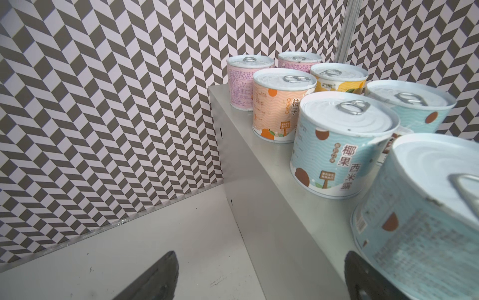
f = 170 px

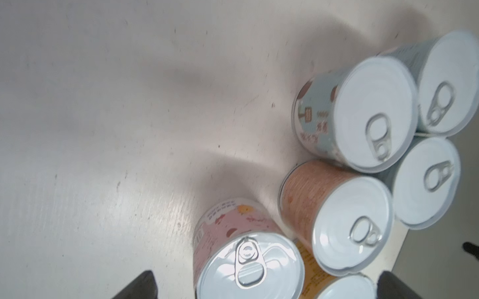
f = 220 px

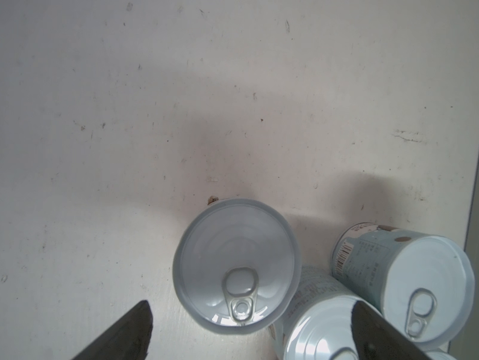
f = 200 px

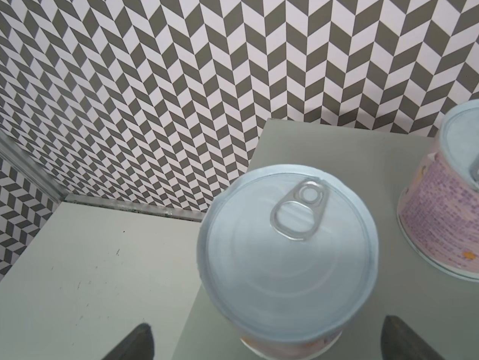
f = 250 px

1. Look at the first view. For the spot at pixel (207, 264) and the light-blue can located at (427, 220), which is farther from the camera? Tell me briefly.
The spot at pixel (207, 264), by depth.
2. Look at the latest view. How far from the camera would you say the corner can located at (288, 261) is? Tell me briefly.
Close to 0.100 m.
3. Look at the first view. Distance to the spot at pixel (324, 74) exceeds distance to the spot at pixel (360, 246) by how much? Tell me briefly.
Just about 0.107 m.
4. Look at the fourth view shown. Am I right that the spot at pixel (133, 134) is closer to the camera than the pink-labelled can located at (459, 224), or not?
No.
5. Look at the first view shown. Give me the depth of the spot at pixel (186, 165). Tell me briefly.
0.562 m, roughly.
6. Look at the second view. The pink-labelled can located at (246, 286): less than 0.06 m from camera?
No.
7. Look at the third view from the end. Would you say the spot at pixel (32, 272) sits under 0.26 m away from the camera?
Yes.
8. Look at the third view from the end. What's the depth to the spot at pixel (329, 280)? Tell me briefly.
Depth: 0.162 m.
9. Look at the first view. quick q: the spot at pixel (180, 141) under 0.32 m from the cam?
No.
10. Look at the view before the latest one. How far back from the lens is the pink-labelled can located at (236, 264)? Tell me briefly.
Somewhere near 0.113 m.
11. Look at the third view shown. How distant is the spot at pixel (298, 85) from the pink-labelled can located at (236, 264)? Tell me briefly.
0.158 m or so.
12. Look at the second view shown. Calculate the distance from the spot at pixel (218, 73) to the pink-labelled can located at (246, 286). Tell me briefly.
Close to 0.144 m.
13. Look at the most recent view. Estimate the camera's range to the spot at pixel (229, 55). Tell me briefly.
0.346 m, roughly.
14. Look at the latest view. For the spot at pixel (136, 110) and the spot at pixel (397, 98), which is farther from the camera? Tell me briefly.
The spot at pixel (136, 110), it's more distant.
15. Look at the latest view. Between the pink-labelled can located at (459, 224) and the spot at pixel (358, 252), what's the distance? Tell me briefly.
0.058 m or so.
